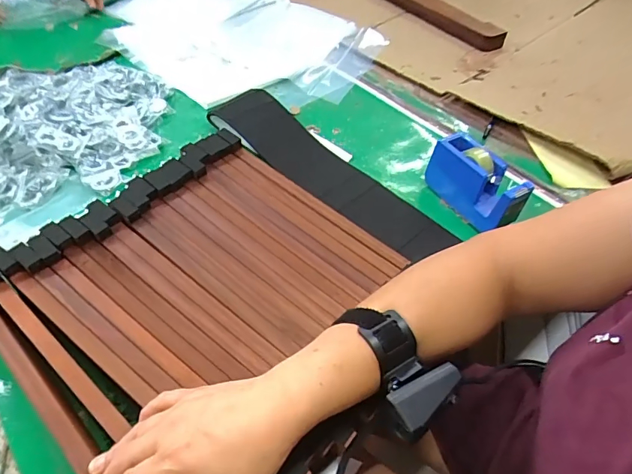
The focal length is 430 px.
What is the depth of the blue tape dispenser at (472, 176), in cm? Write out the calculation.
Edges: (433, 150), (517, 217)
True size ≈ 14.1 cm
Apparent size = √((517 - 433)² + (217 - 150)²) = 107 px
Distance = focal length × true size / apparent size = 430 × 14.1 / 107 = 56.7 cm
